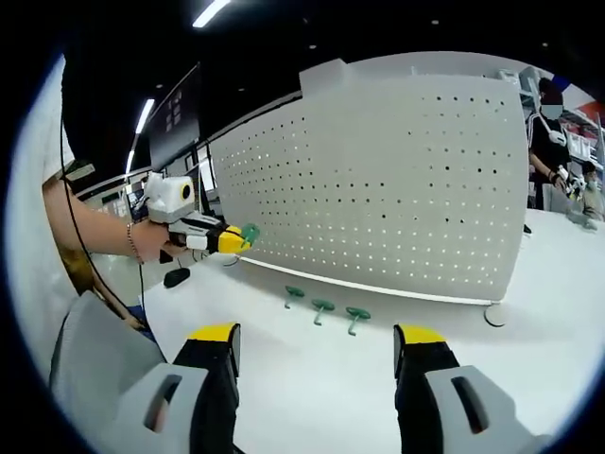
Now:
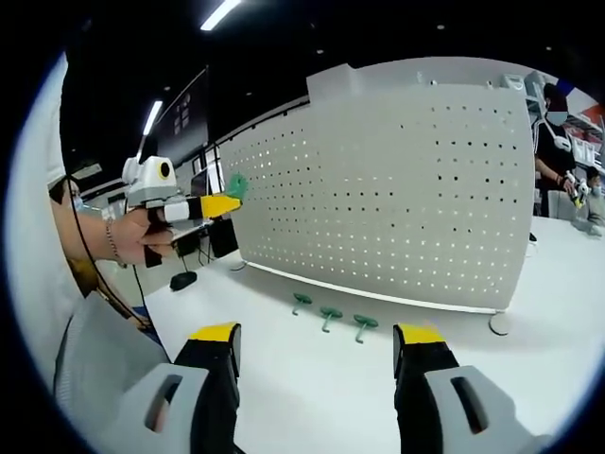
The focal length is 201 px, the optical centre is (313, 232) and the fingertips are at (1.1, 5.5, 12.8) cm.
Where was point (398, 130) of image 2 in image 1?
[390, 121]
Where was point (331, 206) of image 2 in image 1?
[321, 198]
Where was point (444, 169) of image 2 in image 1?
[436, 159]
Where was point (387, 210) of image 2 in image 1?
[377, 201]
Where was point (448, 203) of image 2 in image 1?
[440, 193]
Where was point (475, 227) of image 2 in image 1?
[467, 217]
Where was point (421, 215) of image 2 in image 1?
[412, 205]
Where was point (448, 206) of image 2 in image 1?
[440, 196]
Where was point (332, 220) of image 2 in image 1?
[322, 213]
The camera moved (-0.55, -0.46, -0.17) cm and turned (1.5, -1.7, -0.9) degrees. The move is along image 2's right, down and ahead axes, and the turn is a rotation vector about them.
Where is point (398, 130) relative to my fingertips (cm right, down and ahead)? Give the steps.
Match in image 1: (390, 121)
Lens distortion: too large to triangulate
Estimated depth: about 25.2 cm
Right of the camera: about 12.7 cm
Down from the camera: about -15.2 cm
From the fingertips = (right, down, depth) - fingertips = (12.7, -15.2, 25.2) - (1.1, 5.5, 12.8) = (11.6, -20.7, 12.4) cm
If I closed now, would that point be between the fingertips? no
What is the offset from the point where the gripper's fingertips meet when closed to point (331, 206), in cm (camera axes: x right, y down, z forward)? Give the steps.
Match in image 1: (321, 198)
Lens distortion: small
With the camera's turn undone = (321, 198) rotated by (-1.5, 1.7, 0.9) degrees = (327, 204)
Disparity in x = 327 - 331 = -4 px, too small to triangulate
Estimated depth: about 36.7 cm
Right of the camera = (x - centre x) * depth / focal length = (331 - 313) * 36.7 / 201 = 3.3 cm
Down from the camera = (y - centre y) * depth / focal length = (206 - 232) * 36.7 / 201 = -4.7 cm
From the fingertips = (right, down, depth) - fingertips = (3.3, -4.7, 36.7) - (1.1, 5.5, 12.8) = (2.2, -10.2, 23.9) cm
If I closed now, would that point be between the fingertips? no
